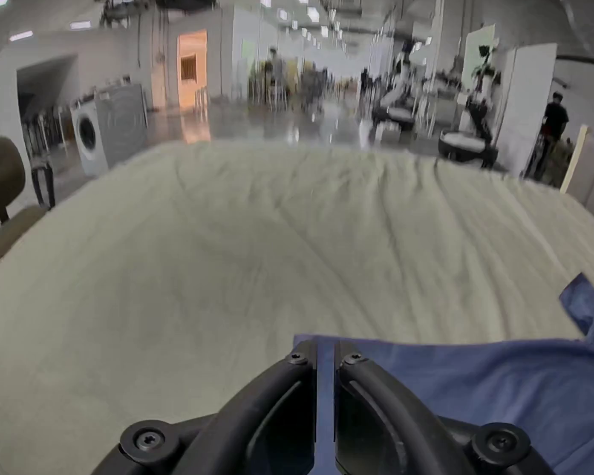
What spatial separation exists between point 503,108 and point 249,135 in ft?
11.869

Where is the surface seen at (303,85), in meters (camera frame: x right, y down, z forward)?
(0.064, -3.082, 4.312)

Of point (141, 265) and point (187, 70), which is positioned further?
point (187, 70)

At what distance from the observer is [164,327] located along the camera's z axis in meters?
0.246

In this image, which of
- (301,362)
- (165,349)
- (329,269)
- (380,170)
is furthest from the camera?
(380,170)

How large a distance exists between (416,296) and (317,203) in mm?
264

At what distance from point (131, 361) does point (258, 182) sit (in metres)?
0.447

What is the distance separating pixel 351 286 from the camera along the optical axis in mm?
300

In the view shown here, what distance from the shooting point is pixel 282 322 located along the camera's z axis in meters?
0.258

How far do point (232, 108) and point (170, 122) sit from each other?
60.48 inches

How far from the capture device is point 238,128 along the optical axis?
350.3 cm

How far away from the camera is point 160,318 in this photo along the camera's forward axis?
0.837 feet

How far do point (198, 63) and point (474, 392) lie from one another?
787.8cm

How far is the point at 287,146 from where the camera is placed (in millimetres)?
811

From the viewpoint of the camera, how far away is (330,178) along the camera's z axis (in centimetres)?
57.7

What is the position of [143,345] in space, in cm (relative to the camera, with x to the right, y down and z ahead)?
(-17.5, 11.9, 22.4)

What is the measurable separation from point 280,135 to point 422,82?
2.363 m

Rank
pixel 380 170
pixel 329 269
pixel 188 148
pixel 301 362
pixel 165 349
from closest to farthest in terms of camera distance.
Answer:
pixel 301 362 → pixel 165 349 → pixel 329 269 → pixel 380 170 → pixel 188 148

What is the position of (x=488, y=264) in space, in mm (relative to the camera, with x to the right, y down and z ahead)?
(324, 48, 324)

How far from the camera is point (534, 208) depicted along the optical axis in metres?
0.513

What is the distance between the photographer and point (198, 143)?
87.8cm

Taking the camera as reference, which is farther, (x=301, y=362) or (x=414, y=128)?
(x=414, y=128)

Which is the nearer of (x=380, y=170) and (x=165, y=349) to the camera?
(x=165, y=349)
